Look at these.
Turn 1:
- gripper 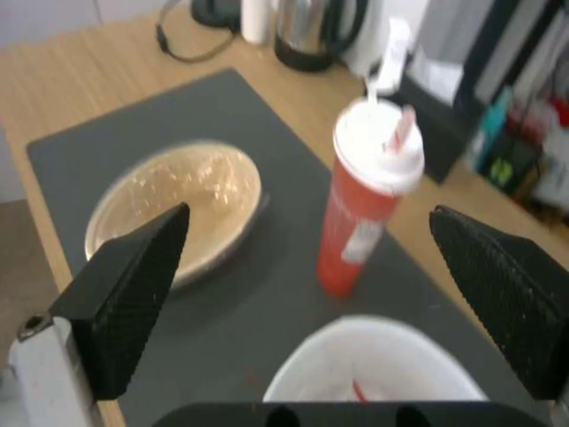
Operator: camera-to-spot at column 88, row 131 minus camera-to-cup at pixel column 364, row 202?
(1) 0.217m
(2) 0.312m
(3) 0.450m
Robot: (1) 0.217m
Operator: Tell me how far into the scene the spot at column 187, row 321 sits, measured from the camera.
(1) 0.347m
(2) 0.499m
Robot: (1) 0.347m
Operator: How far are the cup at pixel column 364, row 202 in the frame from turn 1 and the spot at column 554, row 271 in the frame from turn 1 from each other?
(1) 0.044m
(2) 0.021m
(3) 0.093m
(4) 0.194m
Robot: (4) 0.194m
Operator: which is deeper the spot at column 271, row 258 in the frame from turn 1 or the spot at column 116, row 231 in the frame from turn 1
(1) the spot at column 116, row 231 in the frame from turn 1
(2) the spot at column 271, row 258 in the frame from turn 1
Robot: (2) the spot at column 271, row 258 in the frame from turn 1
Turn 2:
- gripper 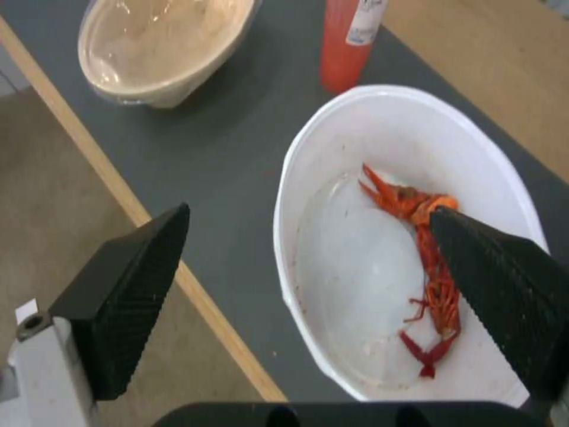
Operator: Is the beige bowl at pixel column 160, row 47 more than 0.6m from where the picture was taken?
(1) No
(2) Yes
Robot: (1) No
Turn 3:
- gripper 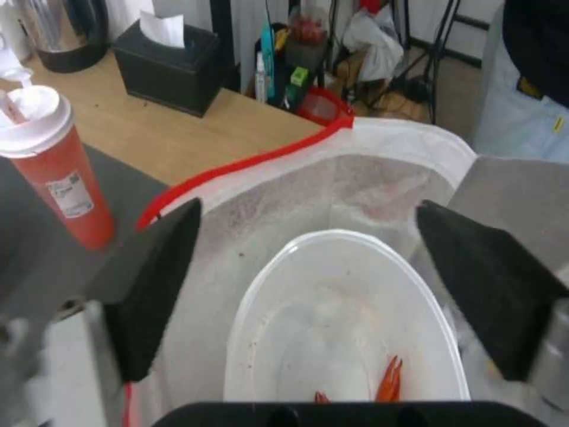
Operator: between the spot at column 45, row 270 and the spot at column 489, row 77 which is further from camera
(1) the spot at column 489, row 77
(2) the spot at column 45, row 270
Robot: (1) the spot at column 489, row 77
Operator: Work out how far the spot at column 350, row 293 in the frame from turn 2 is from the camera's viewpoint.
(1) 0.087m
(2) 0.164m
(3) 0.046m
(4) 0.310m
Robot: (4) 0.310m
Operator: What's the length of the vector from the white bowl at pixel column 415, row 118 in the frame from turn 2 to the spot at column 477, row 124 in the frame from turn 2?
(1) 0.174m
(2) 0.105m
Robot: (1) 0.174m
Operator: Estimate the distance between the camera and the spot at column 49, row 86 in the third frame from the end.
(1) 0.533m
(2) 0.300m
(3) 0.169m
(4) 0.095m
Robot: (1) 0.533m
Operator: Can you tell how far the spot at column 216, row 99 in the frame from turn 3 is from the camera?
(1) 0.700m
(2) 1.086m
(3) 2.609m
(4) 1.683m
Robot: (1) 0.700m
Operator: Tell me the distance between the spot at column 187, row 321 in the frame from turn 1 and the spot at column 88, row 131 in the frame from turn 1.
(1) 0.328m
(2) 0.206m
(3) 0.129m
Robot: (1) 0.328m
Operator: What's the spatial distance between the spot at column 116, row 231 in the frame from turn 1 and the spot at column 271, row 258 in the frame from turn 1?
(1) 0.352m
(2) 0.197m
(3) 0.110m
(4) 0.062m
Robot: (2) 0.197m
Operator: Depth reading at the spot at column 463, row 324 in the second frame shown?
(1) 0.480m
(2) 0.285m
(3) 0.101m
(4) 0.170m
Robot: (2) 0.285m
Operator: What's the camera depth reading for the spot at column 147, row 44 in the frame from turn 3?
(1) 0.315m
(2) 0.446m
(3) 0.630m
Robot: (3) 0.630m
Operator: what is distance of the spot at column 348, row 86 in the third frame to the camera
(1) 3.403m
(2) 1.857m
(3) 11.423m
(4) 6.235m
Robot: (2) 1.857m
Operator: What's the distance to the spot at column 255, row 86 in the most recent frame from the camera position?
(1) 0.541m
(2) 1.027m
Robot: (2) 1.027m
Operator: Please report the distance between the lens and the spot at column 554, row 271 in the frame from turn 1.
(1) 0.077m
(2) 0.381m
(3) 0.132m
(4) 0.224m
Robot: (1) 0.077m
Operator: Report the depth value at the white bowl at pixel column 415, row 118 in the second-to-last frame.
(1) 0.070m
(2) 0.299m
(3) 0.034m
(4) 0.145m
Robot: (2) 0.299m
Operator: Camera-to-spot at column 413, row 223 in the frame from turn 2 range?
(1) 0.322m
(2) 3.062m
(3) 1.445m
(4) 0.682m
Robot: (1) 0.322m
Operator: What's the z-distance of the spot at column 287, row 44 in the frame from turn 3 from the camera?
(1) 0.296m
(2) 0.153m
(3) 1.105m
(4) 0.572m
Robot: (3) 1.105m
